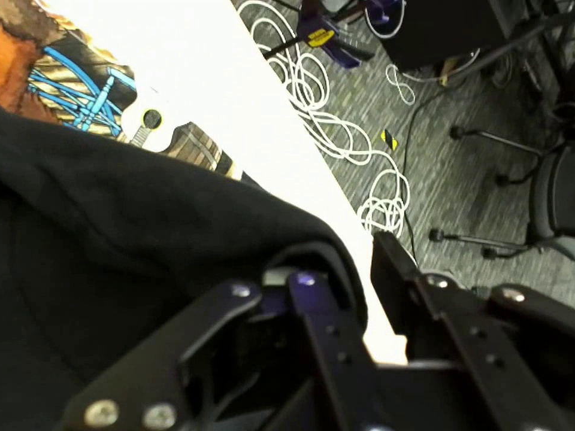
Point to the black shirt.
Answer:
[67, 239]

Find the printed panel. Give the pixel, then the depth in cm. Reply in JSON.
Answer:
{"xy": [88, 98], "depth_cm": 29.4}

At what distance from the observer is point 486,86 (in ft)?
8.625

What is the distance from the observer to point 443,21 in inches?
71.49

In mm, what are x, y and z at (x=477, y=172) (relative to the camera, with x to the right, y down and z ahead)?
(1090, -250, 2568)

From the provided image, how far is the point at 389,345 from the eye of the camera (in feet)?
1.590

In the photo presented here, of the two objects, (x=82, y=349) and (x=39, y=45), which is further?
(x=39, y=45)

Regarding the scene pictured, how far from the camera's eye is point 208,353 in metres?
0.098

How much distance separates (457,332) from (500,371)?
1.4cm

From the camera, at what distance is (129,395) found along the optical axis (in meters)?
0.081

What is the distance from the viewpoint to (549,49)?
2976 millimetres

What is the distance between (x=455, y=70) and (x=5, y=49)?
7.825 ft

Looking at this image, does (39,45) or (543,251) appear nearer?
(39,45)

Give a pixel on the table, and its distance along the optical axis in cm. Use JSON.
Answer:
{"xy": [271, 137], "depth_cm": 38.8}

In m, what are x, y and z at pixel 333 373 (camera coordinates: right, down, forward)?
(0.009, 0.030, 0.083)

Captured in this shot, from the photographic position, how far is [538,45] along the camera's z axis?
3.014 meters

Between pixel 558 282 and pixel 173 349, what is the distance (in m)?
3.660

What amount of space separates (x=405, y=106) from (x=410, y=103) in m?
0.048

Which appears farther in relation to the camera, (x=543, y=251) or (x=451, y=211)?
(x=543, y=251)

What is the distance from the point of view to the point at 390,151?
209.8cm
